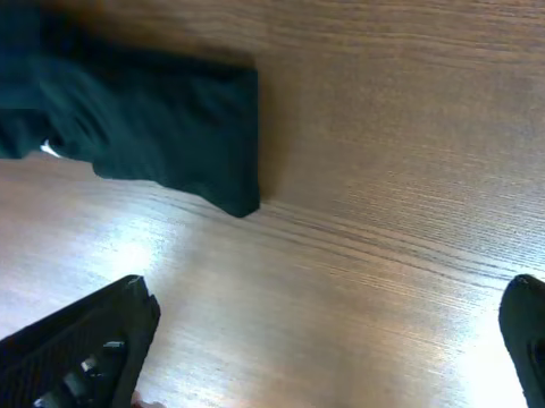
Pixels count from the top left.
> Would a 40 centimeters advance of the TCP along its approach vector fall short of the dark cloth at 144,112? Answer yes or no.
No.
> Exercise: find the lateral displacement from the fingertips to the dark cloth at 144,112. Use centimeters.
15.2 centimeters to the left.
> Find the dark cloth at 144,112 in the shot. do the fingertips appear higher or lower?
Lower.
